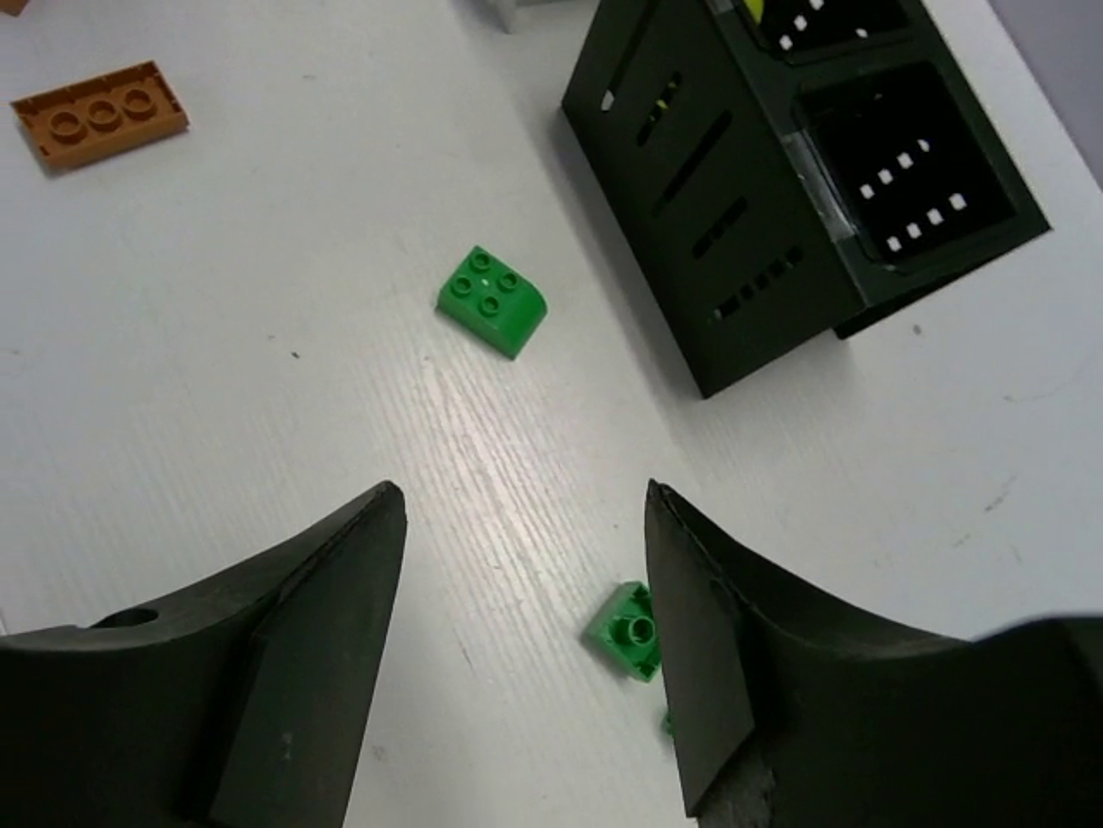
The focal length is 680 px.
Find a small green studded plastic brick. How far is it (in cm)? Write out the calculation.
Pixel: (495, 302)
Endpoints: (453, 274), (534, 330)
Apparent span = √((534 - 453)² + (330 - 274)²) = 98 px
True span ≈ 4.8 cm
Distance from the camera = focal length × true span / apparent span = 680 × 4.8 / 98 = 33.3 cm
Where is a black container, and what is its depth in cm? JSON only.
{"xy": [802, 164], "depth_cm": 24.8}
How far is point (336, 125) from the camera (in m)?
0.35
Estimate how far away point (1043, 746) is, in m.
0.04
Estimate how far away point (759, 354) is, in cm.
30.6
